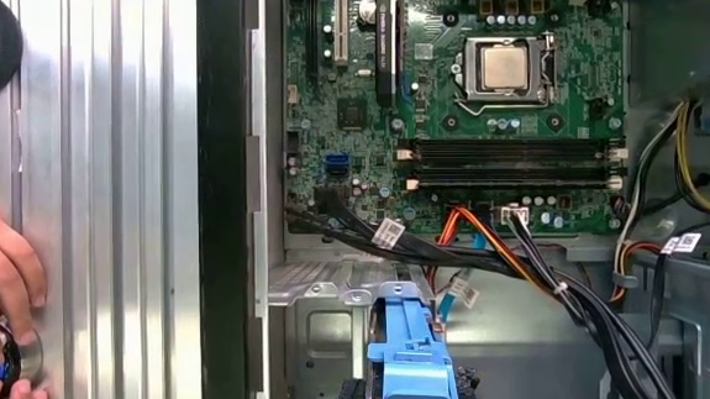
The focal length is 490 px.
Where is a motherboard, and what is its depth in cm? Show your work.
Pixel: (457, 79)
Edge pixels: (285, 71), (622, 71)
Size in the image = 622 - 285 = 337 px
Actual size ≈ 24.3 cm
Depth = focal length · actual size / size in the image = 490 · 24.3 / 337 = 35.3 cm
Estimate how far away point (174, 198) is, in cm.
37.3
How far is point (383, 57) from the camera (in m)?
0.282
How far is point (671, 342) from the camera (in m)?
0.352
